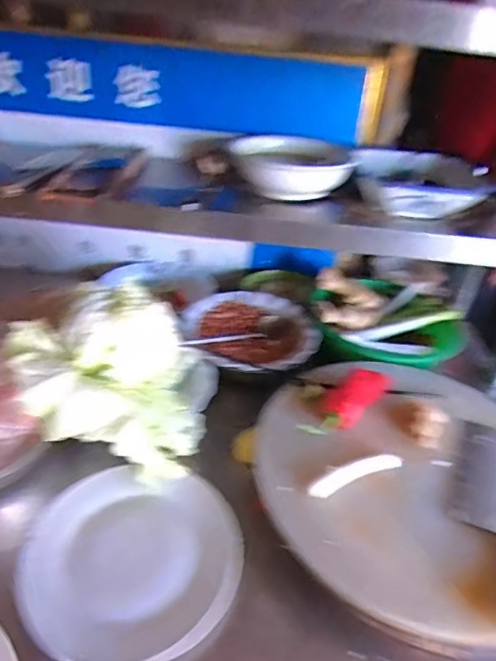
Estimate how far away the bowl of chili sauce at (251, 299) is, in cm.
87.3
